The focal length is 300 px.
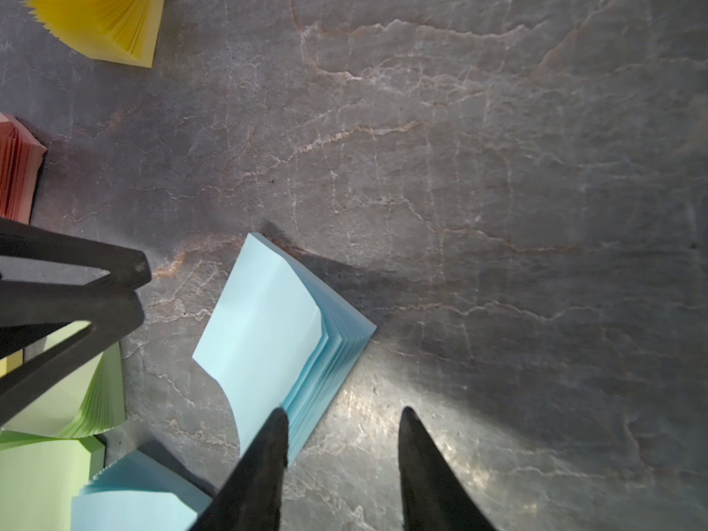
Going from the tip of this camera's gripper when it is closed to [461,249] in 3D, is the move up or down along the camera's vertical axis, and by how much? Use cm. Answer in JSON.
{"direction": "up", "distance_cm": 5.4}

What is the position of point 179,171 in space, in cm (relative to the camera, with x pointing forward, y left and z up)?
(17.9, 10.9, 5.5)

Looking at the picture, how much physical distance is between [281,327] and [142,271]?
0.072 m

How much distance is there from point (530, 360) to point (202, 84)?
0.693 feet

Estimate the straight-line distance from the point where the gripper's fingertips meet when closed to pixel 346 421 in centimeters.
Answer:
4.9

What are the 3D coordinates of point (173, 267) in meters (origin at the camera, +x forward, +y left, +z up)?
(0.183, 0.115, -0.001)

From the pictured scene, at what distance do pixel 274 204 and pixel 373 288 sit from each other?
0.066 metres

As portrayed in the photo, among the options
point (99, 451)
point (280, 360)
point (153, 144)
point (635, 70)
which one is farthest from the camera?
point (99, 451)

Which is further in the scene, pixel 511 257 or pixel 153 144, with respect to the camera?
pixel 153 144

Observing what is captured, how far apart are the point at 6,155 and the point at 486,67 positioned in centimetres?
34.3

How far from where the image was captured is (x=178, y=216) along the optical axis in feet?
0.591

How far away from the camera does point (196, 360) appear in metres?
0.167

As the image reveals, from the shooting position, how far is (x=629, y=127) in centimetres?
10.1

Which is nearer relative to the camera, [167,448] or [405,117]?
[405,117]

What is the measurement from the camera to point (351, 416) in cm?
14.0

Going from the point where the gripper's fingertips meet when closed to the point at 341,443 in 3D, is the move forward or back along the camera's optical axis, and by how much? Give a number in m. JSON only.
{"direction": "forward", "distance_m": 0.047}

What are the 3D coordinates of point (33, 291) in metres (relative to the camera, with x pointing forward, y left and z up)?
(0.101, 0.115, -0.009)

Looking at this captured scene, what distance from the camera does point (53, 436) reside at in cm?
17.6

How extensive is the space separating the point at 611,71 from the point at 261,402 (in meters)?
0.186

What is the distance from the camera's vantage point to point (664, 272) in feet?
0.325

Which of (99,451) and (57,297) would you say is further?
(99,451)

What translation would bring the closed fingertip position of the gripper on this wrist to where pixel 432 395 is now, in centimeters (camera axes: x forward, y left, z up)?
(3.0, -3.6, -0.2)

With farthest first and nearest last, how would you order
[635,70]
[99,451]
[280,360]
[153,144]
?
[99,451] → [153,144] → [280,360] → [635,70]

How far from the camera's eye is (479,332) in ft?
0.392

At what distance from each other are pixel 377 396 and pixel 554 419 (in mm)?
66

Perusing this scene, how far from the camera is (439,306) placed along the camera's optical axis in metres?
0.124

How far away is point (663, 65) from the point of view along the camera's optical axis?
3.82 inches
